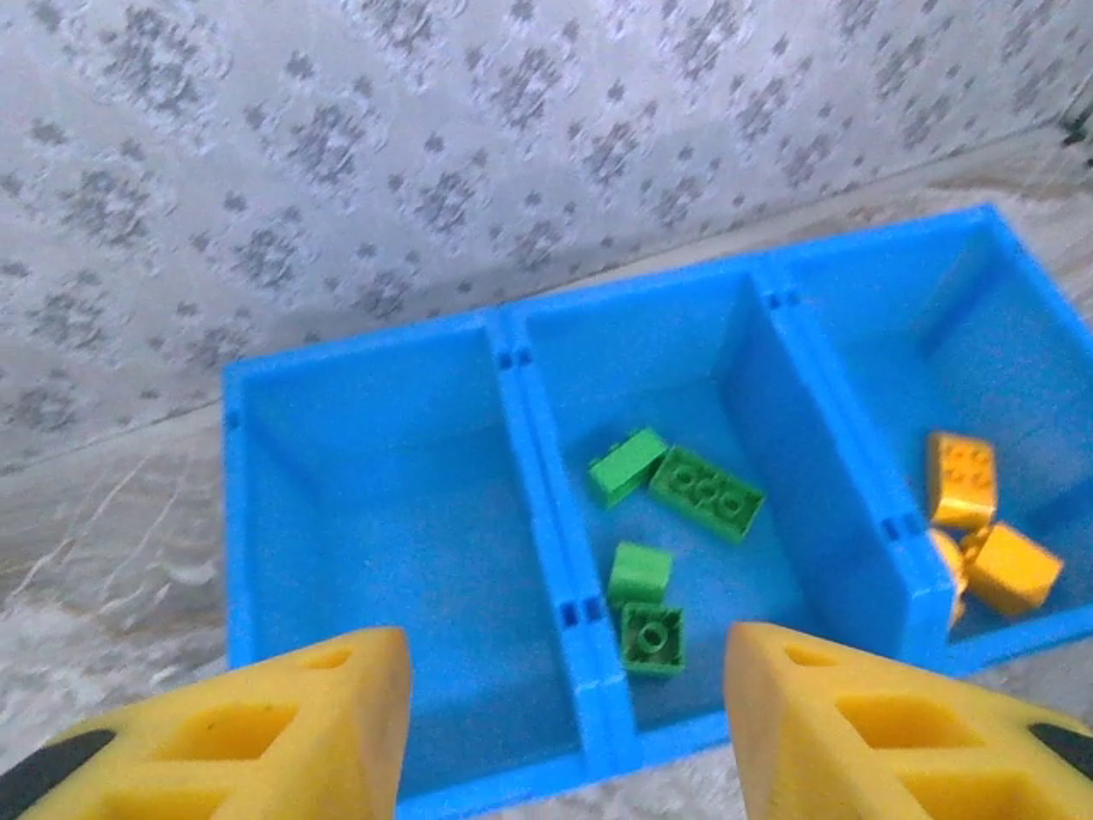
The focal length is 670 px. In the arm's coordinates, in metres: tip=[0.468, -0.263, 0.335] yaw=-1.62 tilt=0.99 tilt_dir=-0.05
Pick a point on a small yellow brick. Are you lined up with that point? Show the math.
Small yellow brick: pixel (962, 462)
Spot straight below the gripper: (566, 772)
Offset right in the image ≈ 0.251 m
Offset up in the image ≈ 0.172 m
Image right, in the arm's axes = (cos(yaw), sin(yaw)) = (cos(-1.62), sin(-1.62)) = (-0.049, -0.999)
Image up, in the arm's axes = (-sin(yaw), cos(yaw)) = (0.999, -0.049)
Move = offset right × image right + offset up × image up = 0.251 × (-0.049, -0.999) + 0.172 × (0.999, -0.049) = (0.160, -0.259) m
Target = tip + move = (0.468, -0.263) + (0.160, -0.259) = (0.628, -0.522) m
Distance to move = √(0.160² + (-0.259)²) = 0.304 m
Lined up (within 0.02 m)? 0.304 ≥ 0.02, so no
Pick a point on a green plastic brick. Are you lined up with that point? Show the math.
Green plastic brick: pixel (689, 482)
Spot straight below the gripper: (566, 772)
Offset right in the image ≈ 0.078 m
Offset up in the image ≈ 0.162 m
Image right, in the arm's axes = (cos(yaw), sin(yaw)) = (cos(-1.62), sin(-1.62)) = (-0.049, -0.999)
Image up, in the arm's axes = (-sin(yaw), cos(yaw)) = (0.999, -0.049)
Move = offset right × image right + offset up × image up = 0.078 × (-0.049, -0.999) + 0.162 × (0.999, -0.049) = (0.158, -0.086) m
Target = tip + move = (0.468, -0.263) + (0.158, -0.086) = (0.626, -0.349) m
Distance to move = √(0.158² + (-0.086)²) = 0.180 m
Lined up (within 0.02 m)? 0.180 ≥ 0.02, so no
